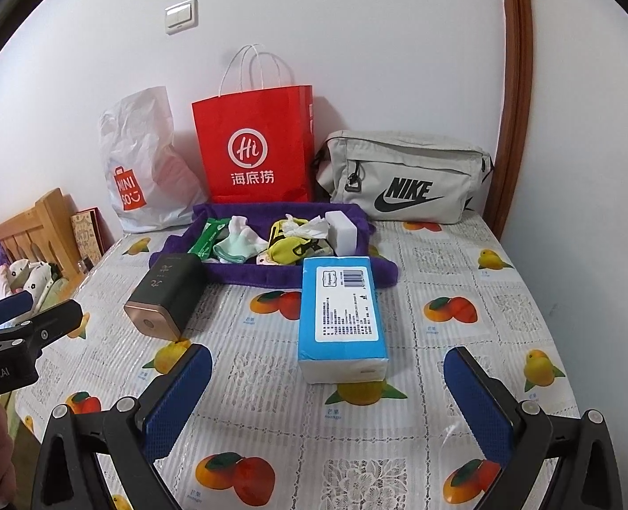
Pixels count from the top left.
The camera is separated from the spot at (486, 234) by 20.0 inches.
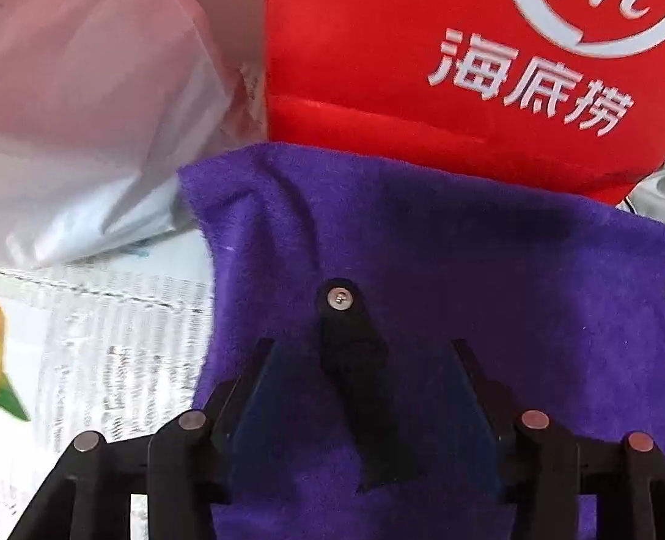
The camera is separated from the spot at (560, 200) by 6.7 inches.
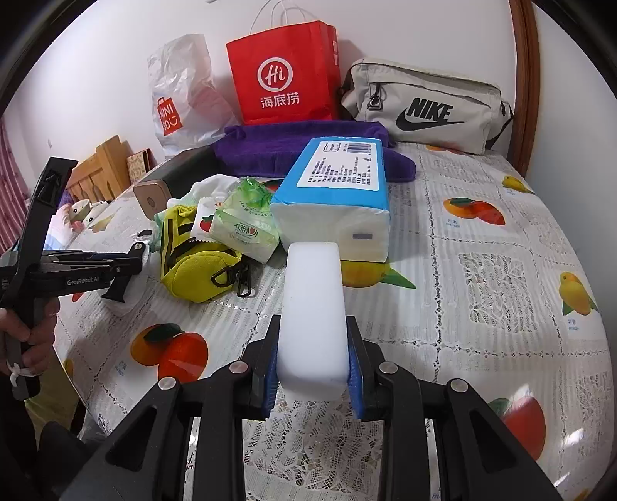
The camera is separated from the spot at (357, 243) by 7.1 inches.
